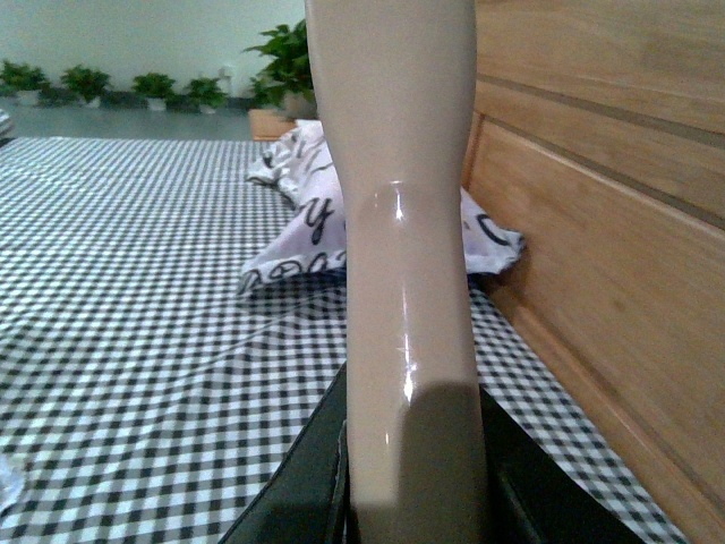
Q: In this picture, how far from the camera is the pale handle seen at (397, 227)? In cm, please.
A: 8.5 centimeters
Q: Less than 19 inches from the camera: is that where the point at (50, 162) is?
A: no
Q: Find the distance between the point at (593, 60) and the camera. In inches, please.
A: 21.1 inches
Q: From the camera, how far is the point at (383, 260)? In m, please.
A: 0.083 meters
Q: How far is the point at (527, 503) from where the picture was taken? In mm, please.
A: 61 millimeters
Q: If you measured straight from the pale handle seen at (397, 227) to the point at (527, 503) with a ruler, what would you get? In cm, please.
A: 4.9 centimeters
